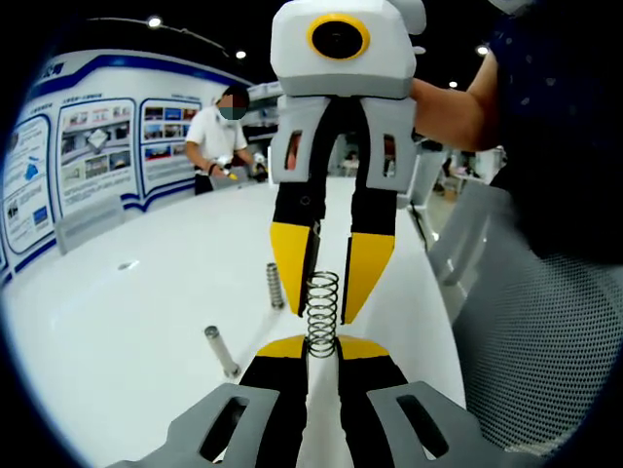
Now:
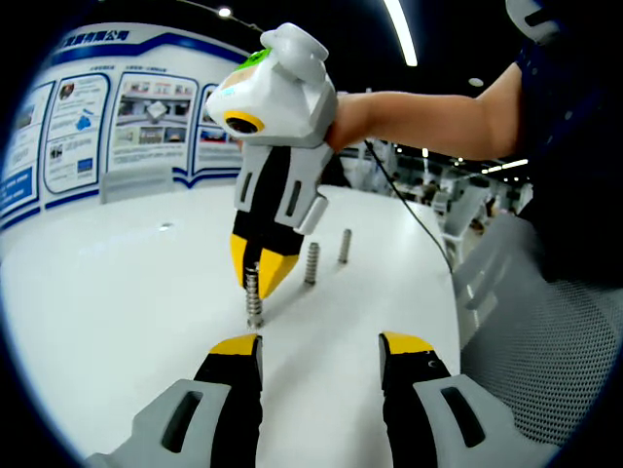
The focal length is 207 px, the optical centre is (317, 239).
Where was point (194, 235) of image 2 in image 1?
[151, 270]
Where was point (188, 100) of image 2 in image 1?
[127, 121]
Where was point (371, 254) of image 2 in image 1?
[338, 248]
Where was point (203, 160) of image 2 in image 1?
[153, 179]
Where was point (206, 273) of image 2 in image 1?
[170, 315]
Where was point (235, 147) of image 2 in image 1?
[182, 158]
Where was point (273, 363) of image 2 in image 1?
hidden
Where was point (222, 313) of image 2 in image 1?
[196, 362]
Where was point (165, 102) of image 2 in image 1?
[105, 129]
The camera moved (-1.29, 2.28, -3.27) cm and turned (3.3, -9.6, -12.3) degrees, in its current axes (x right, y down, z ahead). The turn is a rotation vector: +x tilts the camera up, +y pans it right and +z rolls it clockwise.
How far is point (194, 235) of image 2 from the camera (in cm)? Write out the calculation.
Match in image 1: (151, 270)
Lens distortion: too large to triangulate
Estimated depth ≈ 37.3 cm
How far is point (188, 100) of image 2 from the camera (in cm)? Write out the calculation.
Match in image 1: (127, 121)
Lens distortion: too large to triangulate
Estimated depth ≈ 147.8 cm
